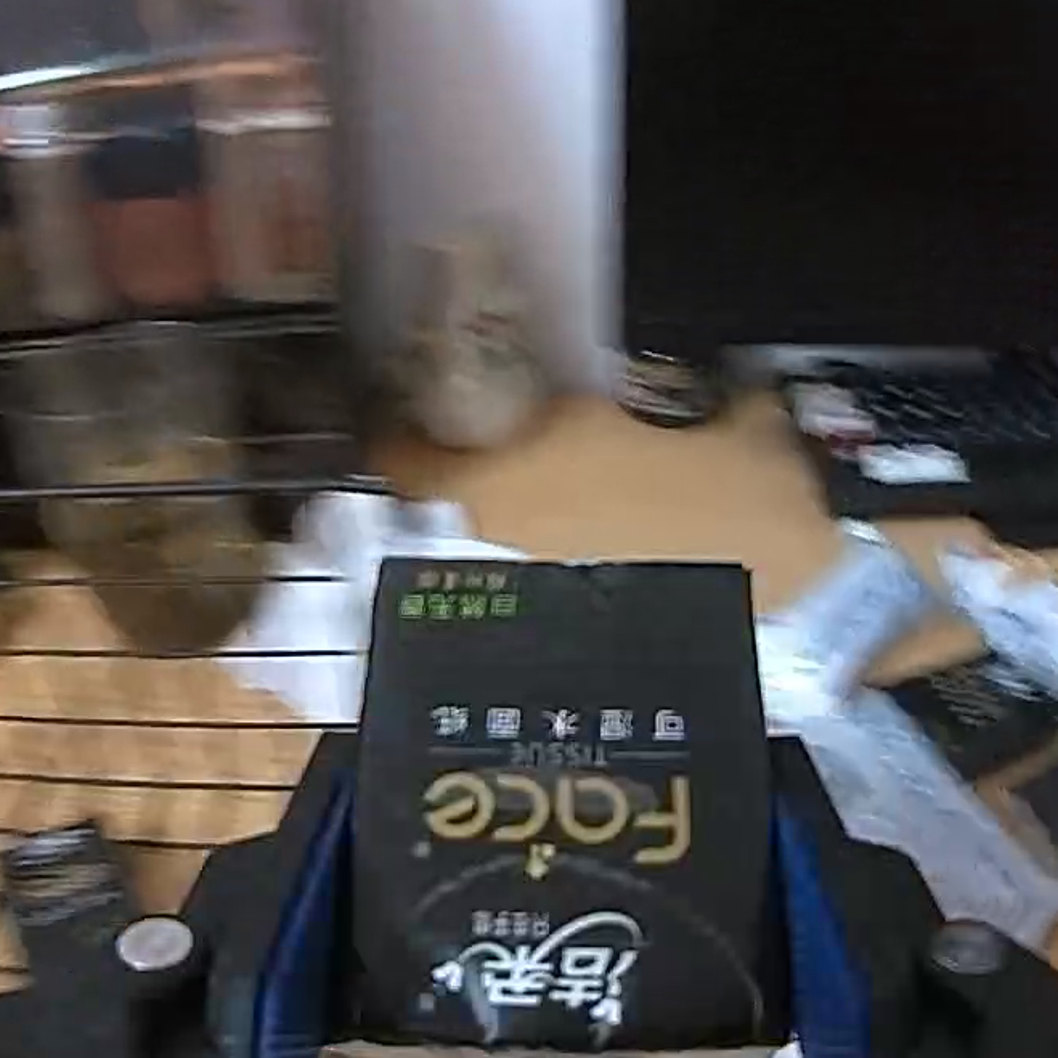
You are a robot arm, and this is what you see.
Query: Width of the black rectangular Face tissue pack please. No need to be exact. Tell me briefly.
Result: 45 mm or so.
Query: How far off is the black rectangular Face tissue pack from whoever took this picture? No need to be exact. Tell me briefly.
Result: It's roughly 101 mm from the lens.
